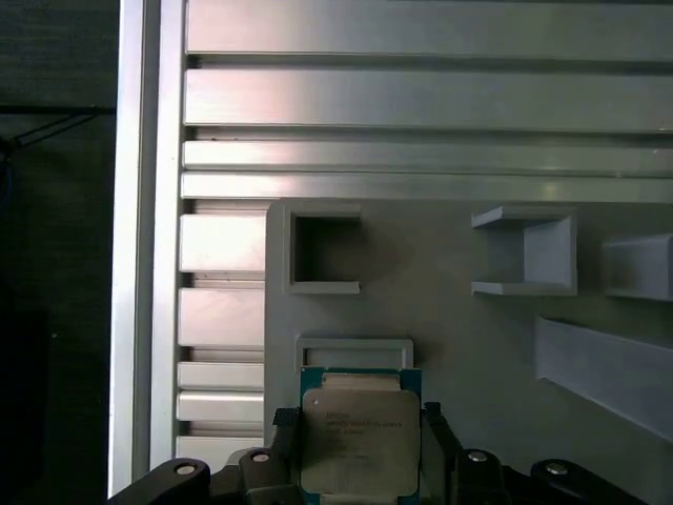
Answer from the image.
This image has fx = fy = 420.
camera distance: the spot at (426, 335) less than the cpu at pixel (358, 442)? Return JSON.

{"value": false}

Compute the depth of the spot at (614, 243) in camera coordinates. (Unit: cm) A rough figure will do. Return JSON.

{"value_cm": 21}

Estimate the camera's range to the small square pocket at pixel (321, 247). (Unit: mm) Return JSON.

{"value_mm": 217}

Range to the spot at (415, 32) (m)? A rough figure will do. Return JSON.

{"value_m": 0.23}

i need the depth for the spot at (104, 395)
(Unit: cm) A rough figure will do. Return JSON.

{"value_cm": 108}

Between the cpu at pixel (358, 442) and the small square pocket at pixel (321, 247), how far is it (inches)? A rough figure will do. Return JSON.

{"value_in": 4}

